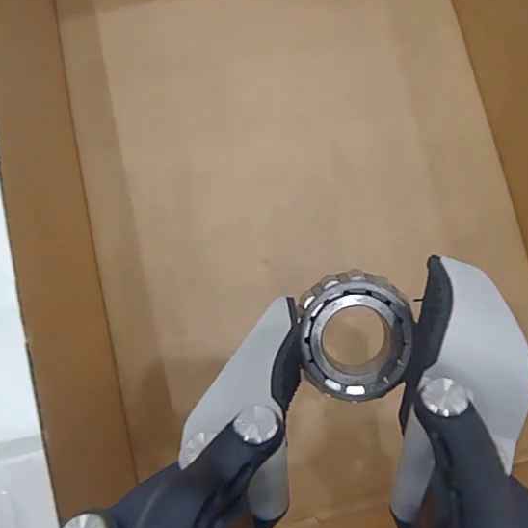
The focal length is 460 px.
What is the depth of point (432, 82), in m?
0.225
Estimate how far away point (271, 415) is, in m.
0.089
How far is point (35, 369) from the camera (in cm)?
14.1
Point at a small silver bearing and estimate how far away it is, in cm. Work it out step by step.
Location: (356, 382)
Edges: (356, 271), (356, 400)
Size in the image = 400 - 271 = 129 px
Physical size ≈ 3.4 cm
Depth = focal length × physical size / size in the image = 460 × 3.4 / 129 = 12.1 cm
